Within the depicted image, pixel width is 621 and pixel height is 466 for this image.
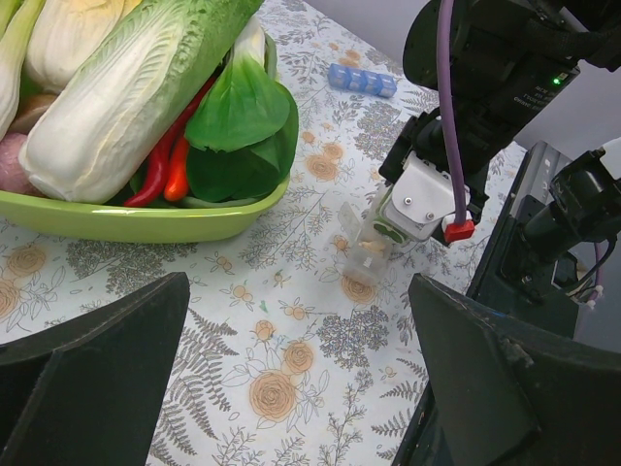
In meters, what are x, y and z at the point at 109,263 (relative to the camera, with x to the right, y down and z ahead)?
(-0.174, 0.024, 0.340)

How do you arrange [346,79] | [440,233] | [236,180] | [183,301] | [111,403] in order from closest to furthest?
1. [111,403]
2. [183,301]
3. [440,233]
4. [236,180]
5. [346,79]

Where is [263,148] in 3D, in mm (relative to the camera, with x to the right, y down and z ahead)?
(-33, -74, 318)

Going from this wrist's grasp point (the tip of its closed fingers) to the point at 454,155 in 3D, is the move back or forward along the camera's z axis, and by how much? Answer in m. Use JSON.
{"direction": "forward", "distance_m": 0.085}

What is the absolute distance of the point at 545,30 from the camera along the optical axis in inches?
9.24

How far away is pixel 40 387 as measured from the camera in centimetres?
6.6

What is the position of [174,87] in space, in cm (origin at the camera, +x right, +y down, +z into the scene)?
(-10.5, -12.1, 30.8)

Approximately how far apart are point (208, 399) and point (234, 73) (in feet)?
0.953

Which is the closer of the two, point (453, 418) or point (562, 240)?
point (453, 418)

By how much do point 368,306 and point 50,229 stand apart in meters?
0.299

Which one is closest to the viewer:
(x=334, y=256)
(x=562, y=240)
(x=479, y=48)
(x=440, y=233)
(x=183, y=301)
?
(x=183, y=301)

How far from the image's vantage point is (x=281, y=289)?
377 mm

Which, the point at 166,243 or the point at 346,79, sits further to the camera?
the point at 346,79

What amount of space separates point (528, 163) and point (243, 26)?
54.2 centimetres

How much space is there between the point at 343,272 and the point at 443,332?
0.294 meters

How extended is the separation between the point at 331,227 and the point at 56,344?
37.5 cm

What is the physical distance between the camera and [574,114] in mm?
665

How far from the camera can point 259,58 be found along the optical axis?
0.406 m

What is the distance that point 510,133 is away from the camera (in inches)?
11.76

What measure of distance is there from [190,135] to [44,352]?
0.275m

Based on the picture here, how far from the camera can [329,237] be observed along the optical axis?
1.424 feet

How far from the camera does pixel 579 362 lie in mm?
64

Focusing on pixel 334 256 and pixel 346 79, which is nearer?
pixel 334 256

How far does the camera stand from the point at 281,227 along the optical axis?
0.421m

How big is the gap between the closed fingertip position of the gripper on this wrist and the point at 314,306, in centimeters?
23.5

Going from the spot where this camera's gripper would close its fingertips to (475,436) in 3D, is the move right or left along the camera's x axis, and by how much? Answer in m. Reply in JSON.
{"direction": "right", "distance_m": 0.045}

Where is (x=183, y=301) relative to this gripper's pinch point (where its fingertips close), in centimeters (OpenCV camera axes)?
(-4.4, 0.7, -0.4)
